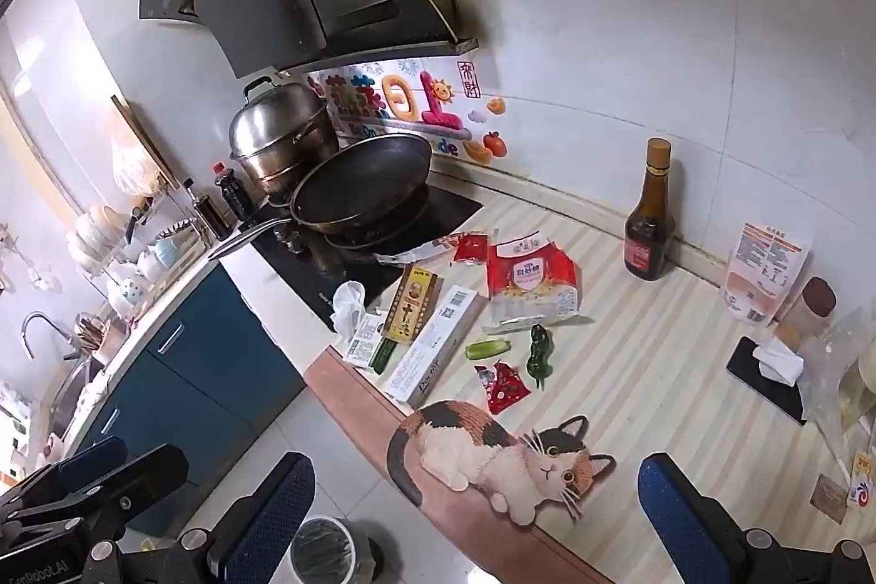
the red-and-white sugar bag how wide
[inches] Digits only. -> 6.4
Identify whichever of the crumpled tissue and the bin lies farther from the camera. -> bin
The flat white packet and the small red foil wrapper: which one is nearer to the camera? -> small red foil wrapper
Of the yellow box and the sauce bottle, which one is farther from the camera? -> yellow box
